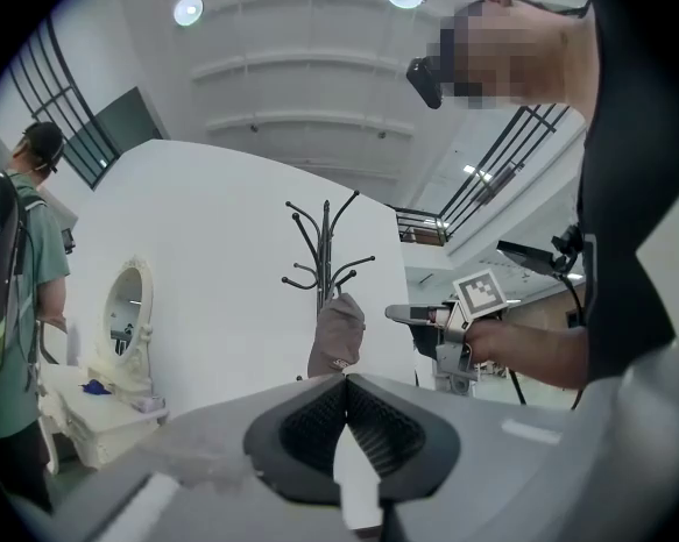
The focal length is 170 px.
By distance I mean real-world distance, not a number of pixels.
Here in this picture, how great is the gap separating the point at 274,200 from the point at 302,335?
87.6 cm

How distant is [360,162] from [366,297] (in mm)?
4914

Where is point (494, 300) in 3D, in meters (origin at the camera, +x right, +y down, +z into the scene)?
(0.220, 0.040, 0.199)

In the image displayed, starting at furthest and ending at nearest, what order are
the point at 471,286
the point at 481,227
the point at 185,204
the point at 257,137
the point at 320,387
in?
the point at 257,137, the point at 481,227, the point at 185,204, the point at 471,286, the point at 320,387

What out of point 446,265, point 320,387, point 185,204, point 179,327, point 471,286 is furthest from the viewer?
point 446,265

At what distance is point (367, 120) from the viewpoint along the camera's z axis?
3455mm

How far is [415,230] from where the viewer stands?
329.1cm

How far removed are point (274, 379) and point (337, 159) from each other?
5.325 metres

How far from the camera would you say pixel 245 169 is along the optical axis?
1.228 metres

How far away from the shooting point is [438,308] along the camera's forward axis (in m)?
0.262

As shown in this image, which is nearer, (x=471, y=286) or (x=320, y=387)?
(x=320, y=387)

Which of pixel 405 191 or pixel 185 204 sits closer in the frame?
pixel 185 204

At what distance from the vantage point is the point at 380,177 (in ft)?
16.271

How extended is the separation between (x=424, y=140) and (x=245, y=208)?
14.988 feet

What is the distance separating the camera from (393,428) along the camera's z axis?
0.059m

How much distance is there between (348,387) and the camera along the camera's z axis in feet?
0.318

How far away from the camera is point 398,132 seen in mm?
3649

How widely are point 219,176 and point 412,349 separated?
1814 mm

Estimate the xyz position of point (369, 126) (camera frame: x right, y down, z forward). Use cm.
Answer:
(71.8, -352.7, 358.1)

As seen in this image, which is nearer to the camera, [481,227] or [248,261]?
[248,261]

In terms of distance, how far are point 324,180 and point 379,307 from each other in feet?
3.236

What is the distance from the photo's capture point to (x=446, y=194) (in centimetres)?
491.9

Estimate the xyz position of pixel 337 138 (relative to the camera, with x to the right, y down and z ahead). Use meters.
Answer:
(-0.066, -3.437, 3.994)
